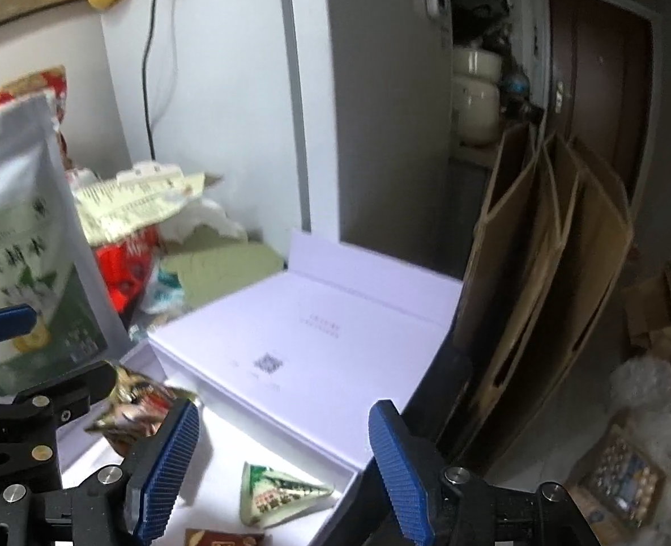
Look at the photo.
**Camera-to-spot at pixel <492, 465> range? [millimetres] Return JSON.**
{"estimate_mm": 619}

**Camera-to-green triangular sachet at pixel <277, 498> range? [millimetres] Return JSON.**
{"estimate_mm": 200}

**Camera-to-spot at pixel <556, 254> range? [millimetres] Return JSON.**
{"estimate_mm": 278}

